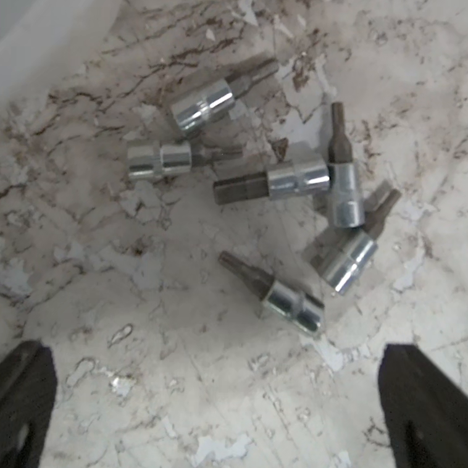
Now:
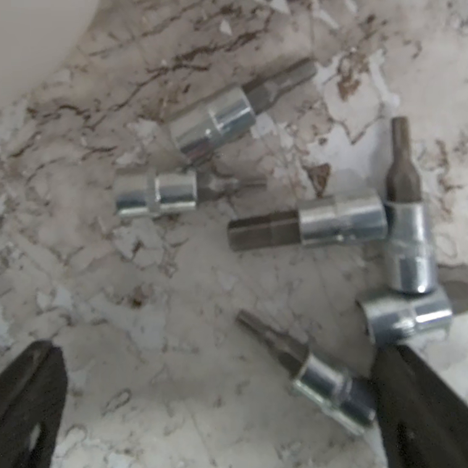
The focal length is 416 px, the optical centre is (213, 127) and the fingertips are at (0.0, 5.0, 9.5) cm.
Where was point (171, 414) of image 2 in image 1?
[166, 341]
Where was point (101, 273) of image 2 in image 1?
[109, 229]
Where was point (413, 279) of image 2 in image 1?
[348, 217]
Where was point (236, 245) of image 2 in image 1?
[220, 199]
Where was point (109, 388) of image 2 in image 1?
[114, 323]
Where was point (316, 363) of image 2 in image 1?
[280, 286]
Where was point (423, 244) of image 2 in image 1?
[354, 192]
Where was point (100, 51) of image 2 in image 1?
[111, 50]
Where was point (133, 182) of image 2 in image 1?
[142, 150]
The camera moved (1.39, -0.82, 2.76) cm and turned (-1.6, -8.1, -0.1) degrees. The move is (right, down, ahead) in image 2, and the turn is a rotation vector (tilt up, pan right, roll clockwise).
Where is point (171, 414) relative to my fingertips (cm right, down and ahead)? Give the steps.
Same point in image 1: (166, 341)
Lens distortion: small
Corrected for the turn = (166, 341) rotated by (1.6, 8.1, 0.1) degrees = (225, 325)
Parallax in y = 325 - 414 = -89 px
Pixels from centre = 325 - 127 = 198 px
Depth = (focal length * move down - pixels from centre * move ahead) / parallax = (416 * (-0.82) - 198 * 2.76) / (-89) = (-341.12 - 546.48) / (-89) = -887.6 / (-89) = 10.0 cm
Right of the camera ≈ -1.0 cm
Down from the camera ≈ 6.4 cm
From the fingertips = (right, down, depth) - fingertips = (-1.0, 6.4, 10.0) - (0.0, 5.0, 9.5) = (-1.0, 1.4, 0.5) cm
Between the fingers? maybe
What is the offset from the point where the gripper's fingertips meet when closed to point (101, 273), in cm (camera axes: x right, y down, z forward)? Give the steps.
Same point in image 1: (109, 229)
Lens distortion: small
Corrected for the turn = (109, 229) rotated by (1.6, 8.1, 0.1) degrees = (170, 214)
Parallax in x = 170 - 101 = 69 px
Pixels from centre = 170 - 213 = -43 px
Depth = (focal length * move right - pixels from centre * move ahead) / parallax = (416 * 1.39 - (-43) * 2.76) / 69 = (578.24 - (-118.68)) / 69 = 696.92 / 69 = 10.1 cm
Right of the camera ≈ -2.7 cm
Down from the camera ≈ 3.3 cm
From the fingertips = (right, down, depth) - fingertips = (-2.7, 3.3, 10.1) - (0.0, 5.0, 9.5) = (-2.7, -1.7, 0.6) cm
Between the fingers? maybe
